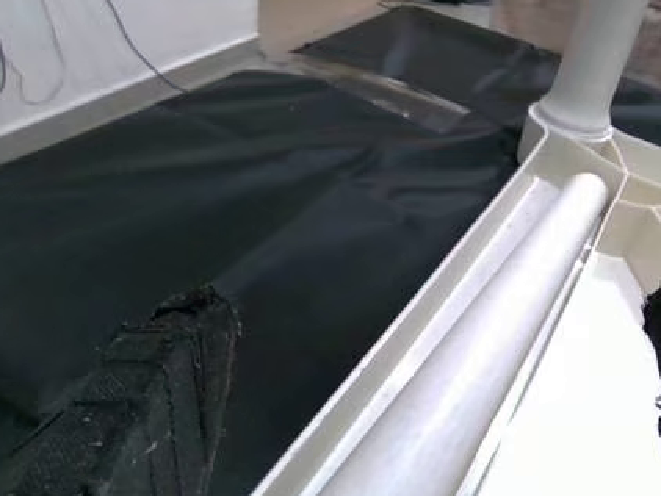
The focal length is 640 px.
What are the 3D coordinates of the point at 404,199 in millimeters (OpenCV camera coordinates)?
(41, -26, 343)

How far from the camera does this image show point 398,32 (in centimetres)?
56.4

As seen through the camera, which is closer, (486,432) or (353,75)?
(486,432)

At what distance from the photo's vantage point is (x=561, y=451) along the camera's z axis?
0.200 m

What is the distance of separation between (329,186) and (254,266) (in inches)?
3.07

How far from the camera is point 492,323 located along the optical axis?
22.3 cm

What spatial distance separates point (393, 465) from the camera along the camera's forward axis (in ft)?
0.566

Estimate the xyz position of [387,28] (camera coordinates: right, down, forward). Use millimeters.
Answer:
(52, -197, 567)

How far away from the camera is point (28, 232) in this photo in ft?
0.936

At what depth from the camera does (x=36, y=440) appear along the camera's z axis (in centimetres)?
6.7

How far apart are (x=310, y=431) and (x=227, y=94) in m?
0.284

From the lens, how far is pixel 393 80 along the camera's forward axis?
0.471 metres

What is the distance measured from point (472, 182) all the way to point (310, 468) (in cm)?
23.0

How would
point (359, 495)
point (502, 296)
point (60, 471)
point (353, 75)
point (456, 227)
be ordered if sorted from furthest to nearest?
point (353, 75) → point (456, 227) → point (502, 296) → point (359, 495) → point (60, 471)

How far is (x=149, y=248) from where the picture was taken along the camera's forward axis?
287 millimetres

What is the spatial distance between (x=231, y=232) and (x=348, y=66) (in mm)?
229

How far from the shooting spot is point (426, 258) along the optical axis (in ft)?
0.998

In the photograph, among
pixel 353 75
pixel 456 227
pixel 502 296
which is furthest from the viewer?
pixel 353 75

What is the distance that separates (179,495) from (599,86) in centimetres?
36.3

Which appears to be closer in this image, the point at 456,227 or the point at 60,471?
the point at 60,471

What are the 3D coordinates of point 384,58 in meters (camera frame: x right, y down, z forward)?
(0.043, -0.151, 0.503)

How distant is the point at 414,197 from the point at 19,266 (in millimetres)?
190

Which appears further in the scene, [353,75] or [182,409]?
[353,75]
